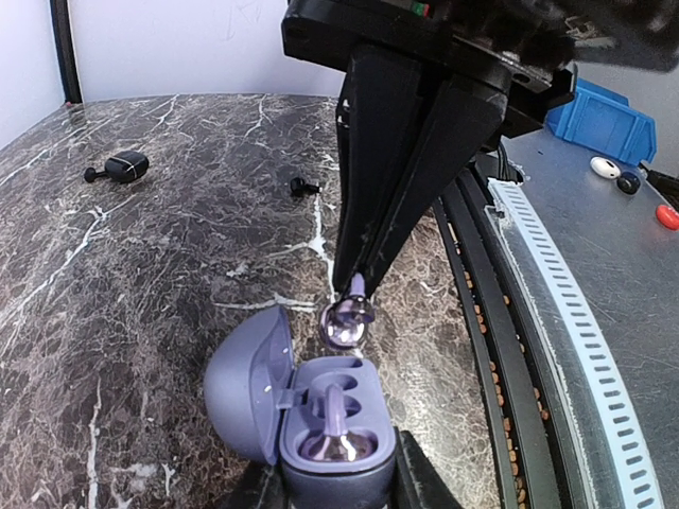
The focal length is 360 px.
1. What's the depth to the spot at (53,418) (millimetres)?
The range from the camera to the spot at (53,418) is 164 mm.
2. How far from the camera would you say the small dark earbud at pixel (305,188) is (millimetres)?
The depth of the small dark earbud at pixel (305,188) is 359 mm.
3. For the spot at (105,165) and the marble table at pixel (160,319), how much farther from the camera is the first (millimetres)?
The camera's distance to the spot at (105,165) is greater than its distance to the marble table at pixel (160,319) by 126 mm.
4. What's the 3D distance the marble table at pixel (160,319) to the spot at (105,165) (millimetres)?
Going straight from the marble table at pixel (160,319) to the spot at (105,165) covers 242 mm.
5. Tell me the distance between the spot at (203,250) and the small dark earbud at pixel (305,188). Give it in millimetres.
Measured point to point, the spot at (203,250) and the small dark earbud at pixel (305,188) are 124 mm apart.
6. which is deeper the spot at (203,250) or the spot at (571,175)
Checking the spot at (203,250) against the spot at (571,175), the farther from the camera turns out to be the spot at (571,175).
